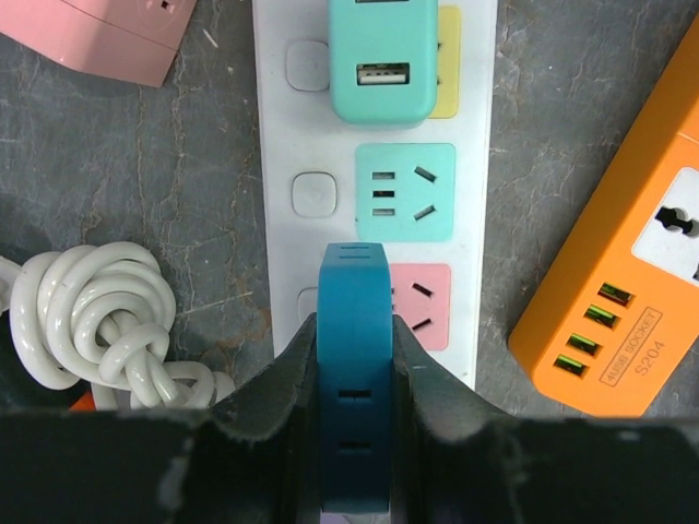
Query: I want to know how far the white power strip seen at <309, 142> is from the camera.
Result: Approximately 15.9 cm
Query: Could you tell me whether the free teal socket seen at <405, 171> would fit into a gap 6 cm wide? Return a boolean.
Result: True
